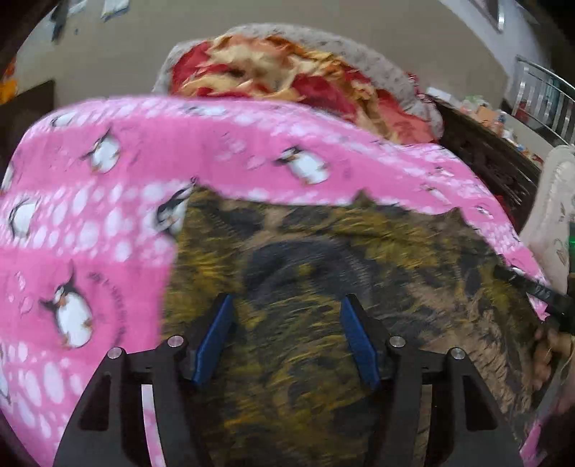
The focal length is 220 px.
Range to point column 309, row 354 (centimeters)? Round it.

11 centimeters

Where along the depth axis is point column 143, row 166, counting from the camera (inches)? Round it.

6 inches

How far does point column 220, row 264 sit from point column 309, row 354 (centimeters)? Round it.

7 centimeters

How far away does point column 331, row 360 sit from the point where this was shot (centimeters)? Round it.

11 centimeters

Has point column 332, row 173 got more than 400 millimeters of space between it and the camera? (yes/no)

no

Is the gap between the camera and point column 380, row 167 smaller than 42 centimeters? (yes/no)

yes

